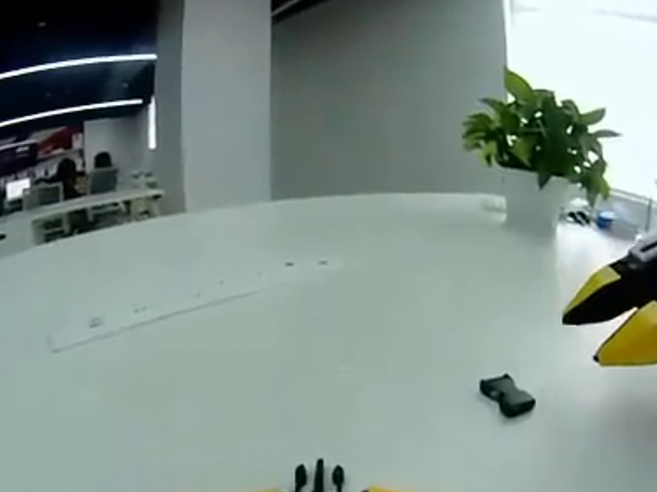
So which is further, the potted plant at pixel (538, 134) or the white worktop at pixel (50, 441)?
The potted plant.

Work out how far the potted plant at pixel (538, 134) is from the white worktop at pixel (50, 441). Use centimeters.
83.5 centimeters.

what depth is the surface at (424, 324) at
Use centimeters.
25.8 centimeters.

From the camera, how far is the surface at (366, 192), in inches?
114.8 inches.

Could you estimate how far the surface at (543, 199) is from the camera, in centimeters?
69.7 centimeters.

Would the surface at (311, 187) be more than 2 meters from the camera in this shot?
Yes.

